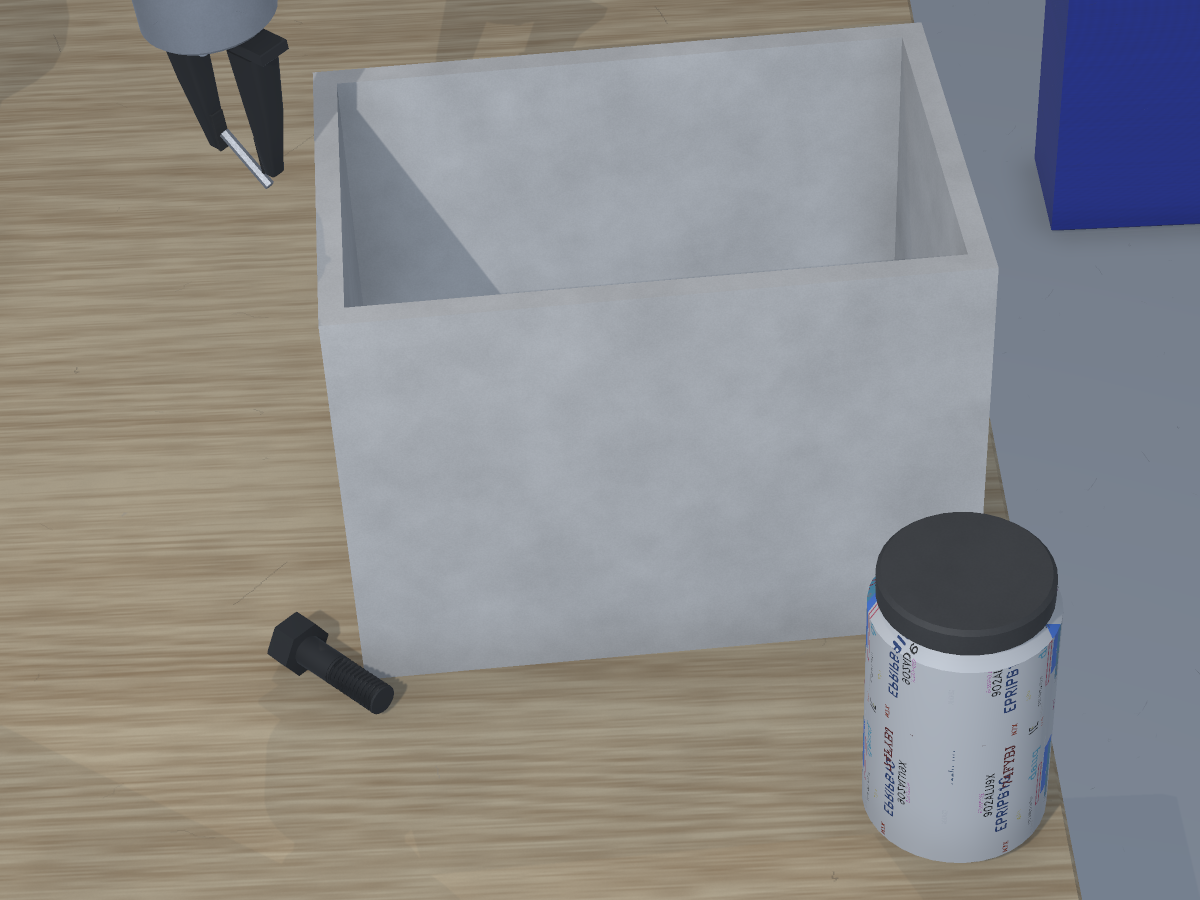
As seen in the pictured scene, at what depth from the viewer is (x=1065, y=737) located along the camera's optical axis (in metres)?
2.474

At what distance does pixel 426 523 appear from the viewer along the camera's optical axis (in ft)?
4.425

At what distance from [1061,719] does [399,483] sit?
127.5 centimetres

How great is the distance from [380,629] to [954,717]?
11.76 inches

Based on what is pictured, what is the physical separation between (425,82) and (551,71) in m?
0.062

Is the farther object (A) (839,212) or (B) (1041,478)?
(B) (1041,478)

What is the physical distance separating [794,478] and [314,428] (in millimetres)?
319

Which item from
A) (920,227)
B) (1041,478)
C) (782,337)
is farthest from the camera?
(1041,478)

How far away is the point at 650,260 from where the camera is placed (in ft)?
4.912

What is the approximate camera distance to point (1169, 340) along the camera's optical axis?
2869 millimetres

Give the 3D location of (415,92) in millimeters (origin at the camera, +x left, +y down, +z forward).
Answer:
(90, -175, 1417)

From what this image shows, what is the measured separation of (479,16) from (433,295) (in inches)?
16.03

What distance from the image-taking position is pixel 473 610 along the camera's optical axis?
138.8 centimetres

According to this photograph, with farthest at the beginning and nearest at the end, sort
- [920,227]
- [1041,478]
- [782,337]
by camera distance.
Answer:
[1041,478] > [920,227] > [782,337]

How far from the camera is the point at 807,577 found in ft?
4.570

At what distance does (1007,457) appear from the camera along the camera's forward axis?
9.013 feet

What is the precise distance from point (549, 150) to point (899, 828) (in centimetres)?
38.5

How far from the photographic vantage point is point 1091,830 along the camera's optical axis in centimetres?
239.4

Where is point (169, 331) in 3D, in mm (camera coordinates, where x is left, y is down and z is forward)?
(241, -66, 1624)

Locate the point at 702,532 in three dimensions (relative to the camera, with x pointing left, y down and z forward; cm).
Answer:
(-4.8, 3.9, 136.8)

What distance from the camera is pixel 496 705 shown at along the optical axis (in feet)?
4.578

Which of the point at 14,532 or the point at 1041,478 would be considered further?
the point at 1041,478
